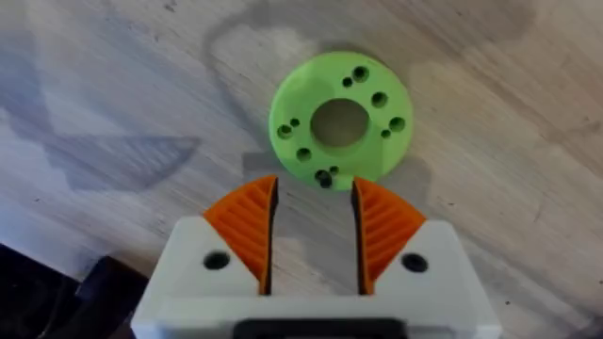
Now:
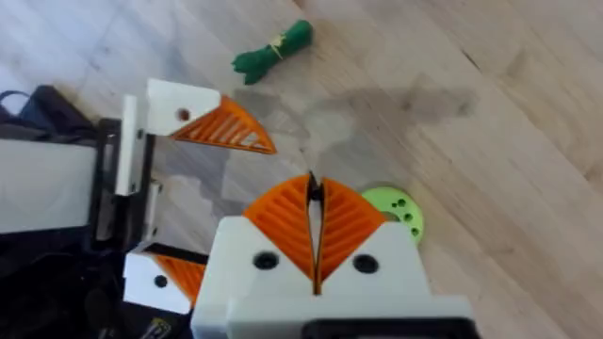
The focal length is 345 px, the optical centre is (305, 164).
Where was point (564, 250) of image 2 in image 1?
out of view
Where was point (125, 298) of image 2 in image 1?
out of view
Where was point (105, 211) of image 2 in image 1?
out of view
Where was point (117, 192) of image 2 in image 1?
out of view
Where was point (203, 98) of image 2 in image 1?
out of view
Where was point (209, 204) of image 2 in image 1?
[39, 152]
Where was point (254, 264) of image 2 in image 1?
on the gripper
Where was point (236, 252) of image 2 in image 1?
on the gripper
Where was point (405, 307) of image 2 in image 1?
on the gripper
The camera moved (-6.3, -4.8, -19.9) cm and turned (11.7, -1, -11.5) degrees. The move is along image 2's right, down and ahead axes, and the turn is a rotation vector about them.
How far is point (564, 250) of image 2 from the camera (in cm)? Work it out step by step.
Match in image 1: out of view, so can't triangulate
Depth by eye ≈ 41.2 cm
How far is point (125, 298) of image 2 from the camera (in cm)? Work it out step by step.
Match in image 1: out of view, so can't triangulate
Depth by eye ≈ 26.7 cm
